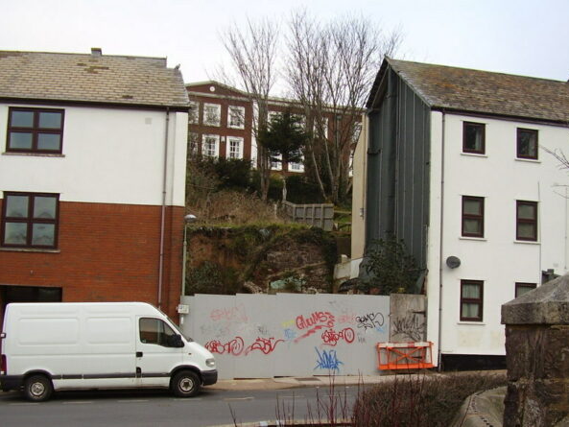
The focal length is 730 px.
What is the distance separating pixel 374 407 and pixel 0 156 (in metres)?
18.0

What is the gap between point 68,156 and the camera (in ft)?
70.8

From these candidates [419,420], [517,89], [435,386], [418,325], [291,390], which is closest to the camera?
[419,420]

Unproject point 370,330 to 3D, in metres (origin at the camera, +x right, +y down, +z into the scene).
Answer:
(2.66, 3.60, 22.27)

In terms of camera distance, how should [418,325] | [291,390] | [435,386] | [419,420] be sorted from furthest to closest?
1. [418,325]
2. [291,390]
3. [435,386]
4. [419,420]

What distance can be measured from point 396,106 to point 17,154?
46.5 feet

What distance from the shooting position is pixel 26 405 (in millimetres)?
16222

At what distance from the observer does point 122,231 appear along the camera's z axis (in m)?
21.4

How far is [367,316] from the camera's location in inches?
877

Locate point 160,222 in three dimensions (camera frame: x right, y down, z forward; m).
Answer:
(-3.65, 0.25, 21.42)

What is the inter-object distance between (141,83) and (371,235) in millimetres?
12251

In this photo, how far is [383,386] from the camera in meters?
8.30

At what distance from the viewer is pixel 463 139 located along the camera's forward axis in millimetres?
24137

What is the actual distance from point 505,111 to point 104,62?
540 inches

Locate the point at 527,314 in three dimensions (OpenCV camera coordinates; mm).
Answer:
(1724, 715, 5134)

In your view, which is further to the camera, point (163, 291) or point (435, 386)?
point (163, 291)

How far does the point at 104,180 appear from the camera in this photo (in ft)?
70.7

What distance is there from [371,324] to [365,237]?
923cm

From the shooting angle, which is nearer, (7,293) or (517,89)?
(7,293)

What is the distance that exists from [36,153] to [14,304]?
5800 mm

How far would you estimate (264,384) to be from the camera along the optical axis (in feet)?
65.8

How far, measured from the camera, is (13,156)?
21.4m
